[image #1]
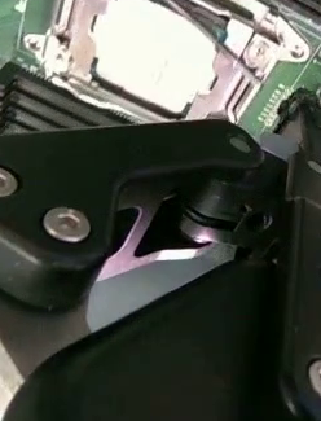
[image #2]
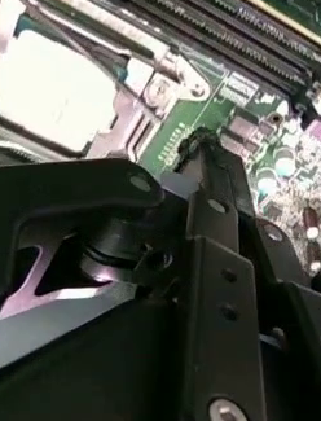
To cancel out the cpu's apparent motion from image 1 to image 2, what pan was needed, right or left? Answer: Left
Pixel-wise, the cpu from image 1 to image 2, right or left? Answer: Left
